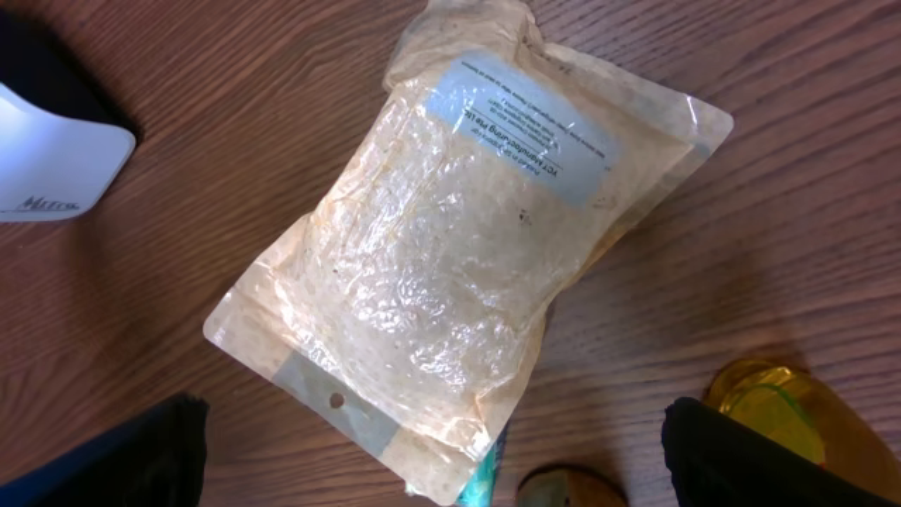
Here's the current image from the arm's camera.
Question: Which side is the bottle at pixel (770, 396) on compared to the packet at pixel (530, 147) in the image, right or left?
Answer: right

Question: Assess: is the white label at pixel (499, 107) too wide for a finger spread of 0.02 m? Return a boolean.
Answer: true

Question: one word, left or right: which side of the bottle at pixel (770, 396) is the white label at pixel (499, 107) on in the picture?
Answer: left

